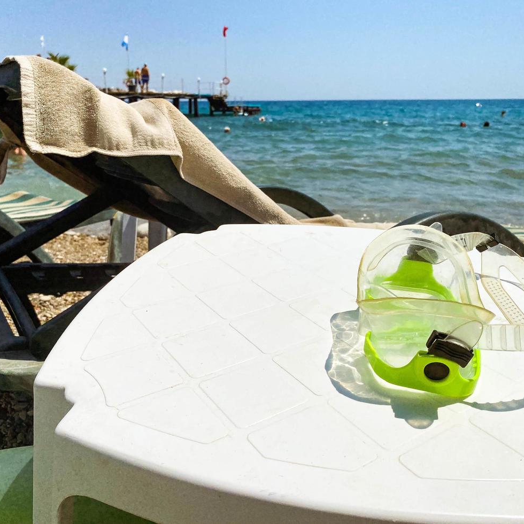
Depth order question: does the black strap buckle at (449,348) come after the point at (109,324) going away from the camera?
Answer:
No.
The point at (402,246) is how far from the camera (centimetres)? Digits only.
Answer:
61.4
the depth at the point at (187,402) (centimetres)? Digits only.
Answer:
49.0
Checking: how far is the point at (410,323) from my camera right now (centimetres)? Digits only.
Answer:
52.4
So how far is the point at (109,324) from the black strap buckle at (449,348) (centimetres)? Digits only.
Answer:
29.7
